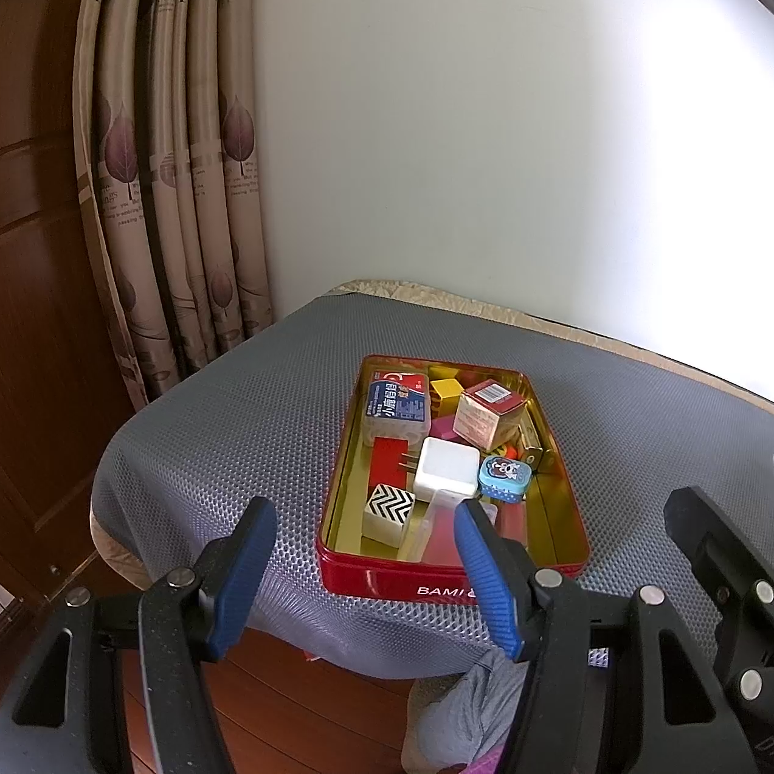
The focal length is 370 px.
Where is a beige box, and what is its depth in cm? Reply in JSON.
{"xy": [489, 412], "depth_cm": 30.2}
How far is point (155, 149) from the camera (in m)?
0.517
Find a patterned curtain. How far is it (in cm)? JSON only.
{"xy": [169, 196], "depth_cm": 58.4}
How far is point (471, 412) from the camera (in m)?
0.314
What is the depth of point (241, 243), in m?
0.793
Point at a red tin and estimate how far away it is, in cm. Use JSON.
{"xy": [400, 576], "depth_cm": 20.0}
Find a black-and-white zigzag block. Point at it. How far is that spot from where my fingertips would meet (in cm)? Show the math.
Where the fingertips would meet: pixel (363, 497), depth ≈ 13.1 cm
Black-and-white zigzag block: pixel (388, 512), depth ≈ 25.2 cm
Forward = object depth − fingertip depth = 25.2 − 13.1 = 12.1 cm
Right of the fingertips ≈ 1.8 cm
Down from the fingertips ≈ 4.3 cm
Total distance = √(forward² + right² + down²) = √(12.1² + 1.8² + 4.3²) = 13.0 cm
